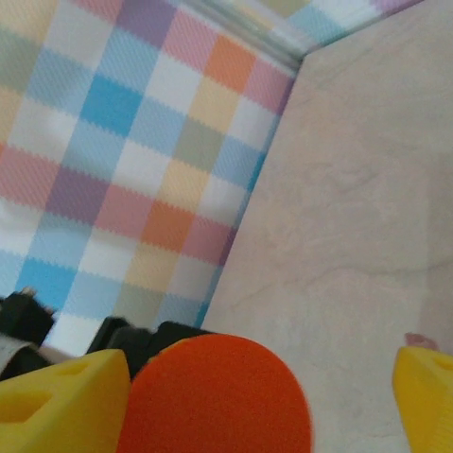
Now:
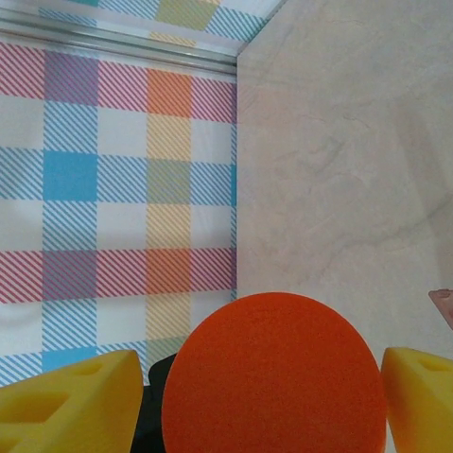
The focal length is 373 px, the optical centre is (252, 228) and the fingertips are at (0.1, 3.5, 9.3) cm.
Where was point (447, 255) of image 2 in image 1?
[432, 308]
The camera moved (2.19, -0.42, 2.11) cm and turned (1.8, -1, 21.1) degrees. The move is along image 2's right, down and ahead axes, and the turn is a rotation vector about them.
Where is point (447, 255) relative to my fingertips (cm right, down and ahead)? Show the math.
In image 1: (432, 308)
Lens distortion: small
Corrected for the turn = (432, 308) rotated by (-1.8, 1, -21.1) degrees = (460, 248)
Parallax in x = 460 - 447 = 13 px
Pixels from centre = 460 - 252 = 208 px
Depth = (focal length * move right - pixels from centre * move ahead) / parallax = (373 * 2.19 - 208 * 2.11) / 13 = (816.87 - 438.88) / 13 = 377.99 / 13 = 29.1 cm
Right of the camera: about 15.4 cm
Down from the camera: about 2.2 cm
Offset = (right, down, depth) - fingertips = (15.4, 2.2, 29.1) - (0.1, 3.5, 9.3) = (15.3, -1.3, 19.8) cm
Would closing now pinch that exact spot? no
